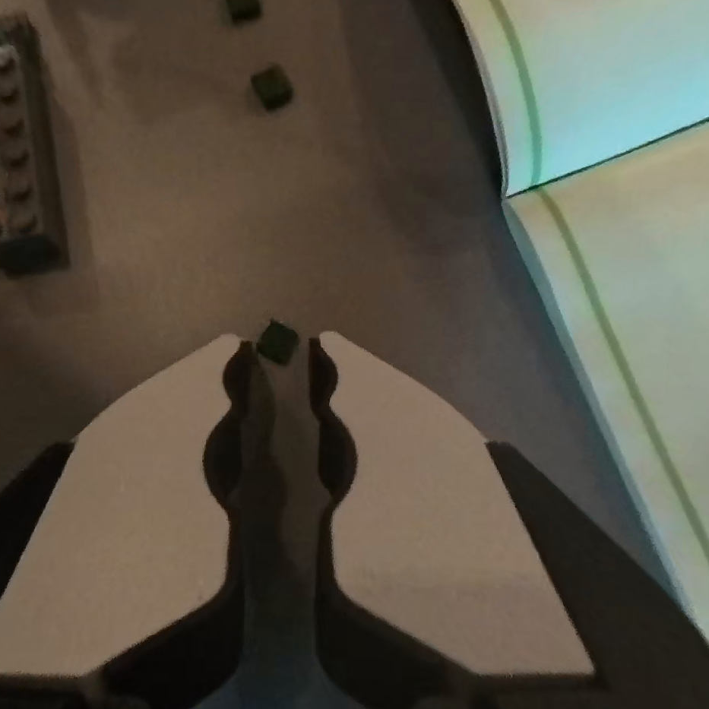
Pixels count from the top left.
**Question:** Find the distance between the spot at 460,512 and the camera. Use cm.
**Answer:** 8.4 cm.

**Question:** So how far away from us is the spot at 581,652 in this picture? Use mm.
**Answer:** 68 mm.

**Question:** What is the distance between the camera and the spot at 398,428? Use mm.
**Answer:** 100 mm.

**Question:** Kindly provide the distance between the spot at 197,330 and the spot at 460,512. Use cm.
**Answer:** 8.6 cm.

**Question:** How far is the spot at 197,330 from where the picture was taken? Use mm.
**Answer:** 146 mm.

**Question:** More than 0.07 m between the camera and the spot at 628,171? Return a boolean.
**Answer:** True

